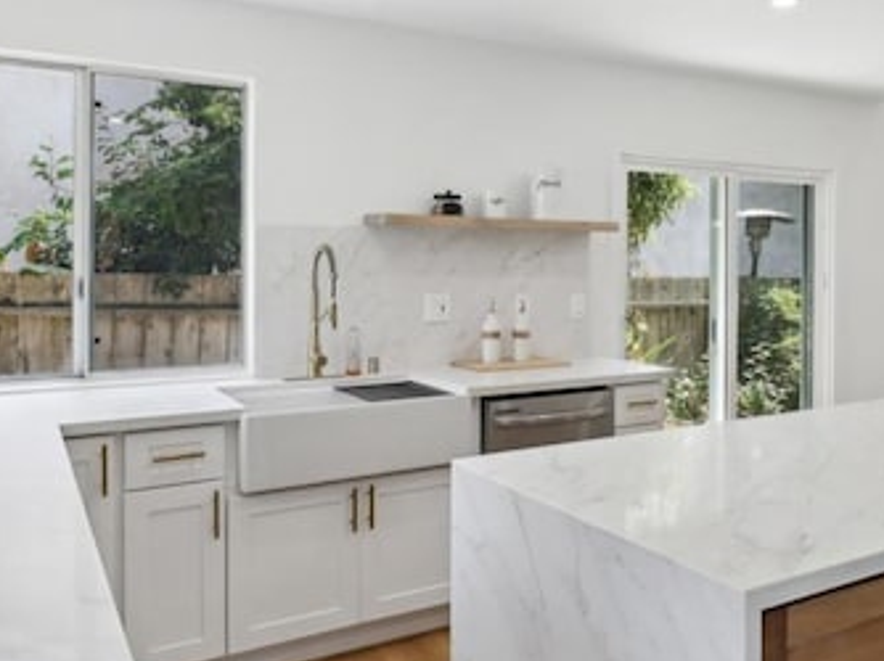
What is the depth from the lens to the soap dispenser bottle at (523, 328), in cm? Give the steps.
Opposite edges: (522, 295), (521, 362)
Physical size across the line of sight ≈ 30.6 cm
Size in the image = √((522 − 521)² + (362 − 295)²) = 67 px
Focal length ≈ 860 px
Depth = focal length × physical size / size in the image = 860 × 30.6 / 67 = 392.8 cm
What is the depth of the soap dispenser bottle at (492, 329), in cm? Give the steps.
Opposite edges: (492, 301), (492, 365)
Physical size across the line of sight ≈ 28.6 cm
Size in the image = 365 − 301 = 64 px
Depth = focal length × physical size / size in the image = 860 × 28.6 / 64 = 384.3 cm
